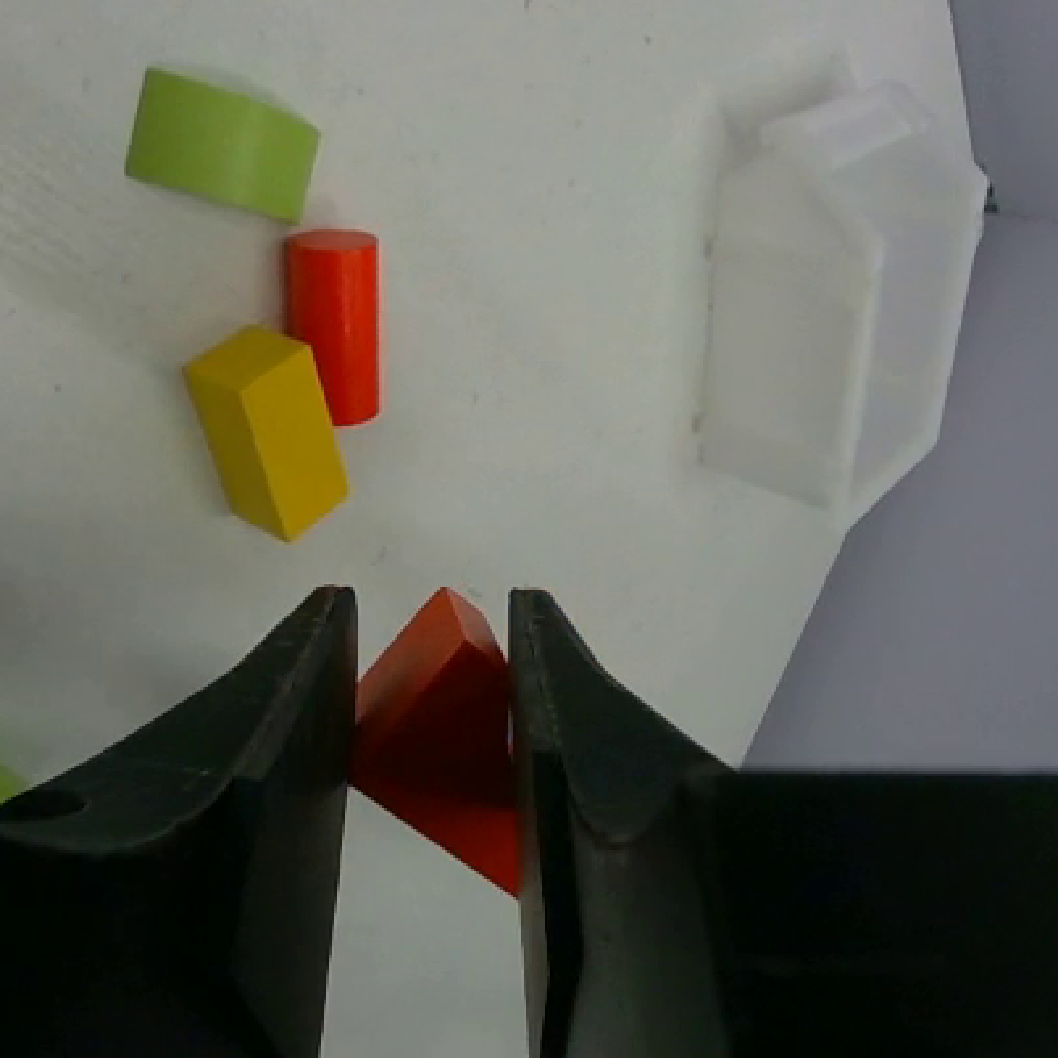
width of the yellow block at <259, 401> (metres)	0.03
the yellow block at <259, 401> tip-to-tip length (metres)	0.06
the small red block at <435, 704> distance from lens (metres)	0.13
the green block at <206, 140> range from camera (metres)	0.24
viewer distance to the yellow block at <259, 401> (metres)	0.26
